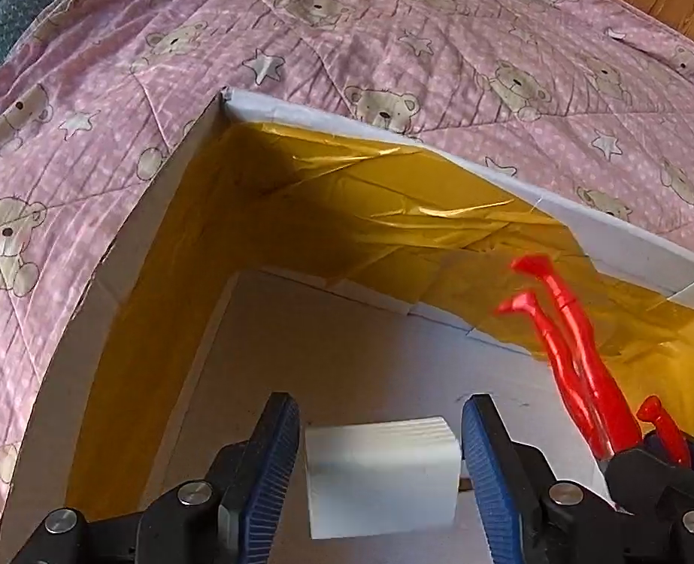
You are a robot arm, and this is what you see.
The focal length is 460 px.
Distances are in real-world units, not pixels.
The direct distance between point (498, 140) and point (237, 23) works out to 21.5 cm.
The estimated distance from point (637, 191) to point (107, 346) is 36.6 cm.
The estimated distance from point (216, 513) to point (616, 7) is 56.2 cm.
